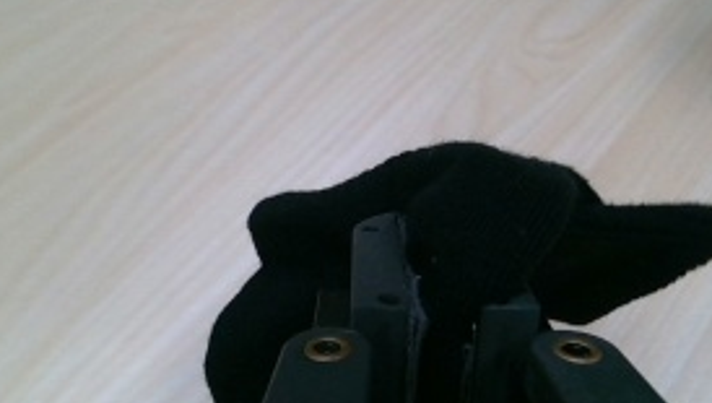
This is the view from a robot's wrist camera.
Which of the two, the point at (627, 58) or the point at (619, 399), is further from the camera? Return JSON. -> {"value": "point at (627, 58)"}
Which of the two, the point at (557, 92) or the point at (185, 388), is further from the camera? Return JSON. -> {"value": "point at (557, 92)"}
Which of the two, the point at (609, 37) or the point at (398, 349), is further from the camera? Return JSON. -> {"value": "point at (609, 37)"}
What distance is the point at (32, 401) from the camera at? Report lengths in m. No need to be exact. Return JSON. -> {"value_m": 0.23}
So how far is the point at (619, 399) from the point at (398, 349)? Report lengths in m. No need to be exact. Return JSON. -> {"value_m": 0.03}
